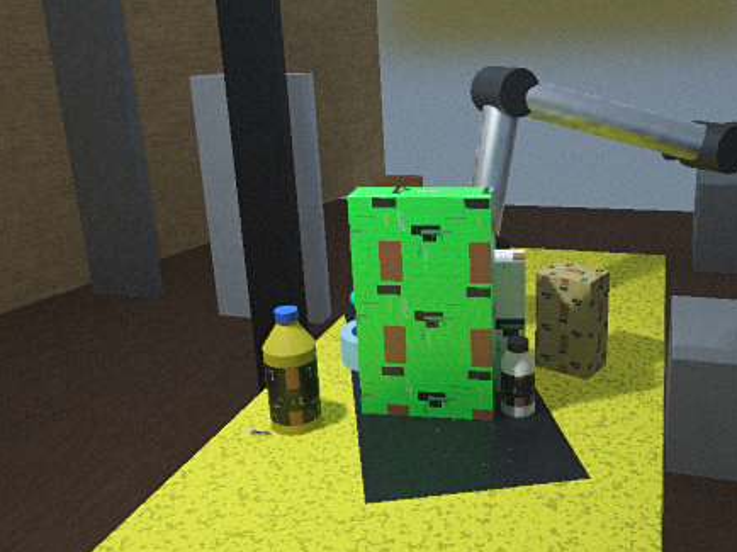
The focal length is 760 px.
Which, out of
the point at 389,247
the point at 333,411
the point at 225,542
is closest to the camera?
the point at 225,542

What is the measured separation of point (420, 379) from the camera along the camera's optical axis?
40.50 inches

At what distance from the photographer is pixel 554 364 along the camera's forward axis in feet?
3.76

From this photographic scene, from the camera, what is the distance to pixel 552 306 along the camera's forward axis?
3.676 feet

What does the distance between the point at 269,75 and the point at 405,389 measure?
177.0 cm

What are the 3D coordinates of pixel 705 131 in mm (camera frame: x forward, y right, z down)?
(1164, 533, -228)

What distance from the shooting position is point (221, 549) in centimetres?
81.5

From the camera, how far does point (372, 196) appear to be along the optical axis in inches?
37.88

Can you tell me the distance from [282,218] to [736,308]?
160.6 cm

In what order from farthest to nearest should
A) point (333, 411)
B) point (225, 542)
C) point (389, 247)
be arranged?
point (333, 411)
point (389, 247)
point (225, 542)

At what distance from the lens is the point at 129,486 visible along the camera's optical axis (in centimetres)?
247.7

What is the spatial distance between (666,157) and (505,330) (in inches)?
20.93

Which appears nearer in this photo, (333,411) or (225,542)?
(225,542)

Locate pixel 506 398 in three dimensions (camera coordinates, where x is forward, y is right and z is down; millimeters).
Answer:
(1028, 189, 167)

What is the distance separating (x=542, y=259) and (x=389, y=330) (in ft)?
2.50

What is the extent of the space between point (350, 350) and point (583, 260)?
2.278ft

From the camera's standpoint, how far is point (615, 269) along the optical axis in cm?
158.2

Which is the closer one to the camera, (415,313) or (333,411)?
(415,313)

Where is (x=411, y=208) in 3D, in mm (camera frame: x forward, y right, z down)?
(953, 55, -86)

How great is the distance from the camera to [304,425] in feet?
3.35

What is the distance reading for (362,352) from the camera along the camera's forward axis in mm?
1036

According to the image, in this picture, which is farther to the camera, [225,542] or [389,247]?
[389,247]

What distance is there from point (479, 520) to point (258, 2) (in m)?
2.08
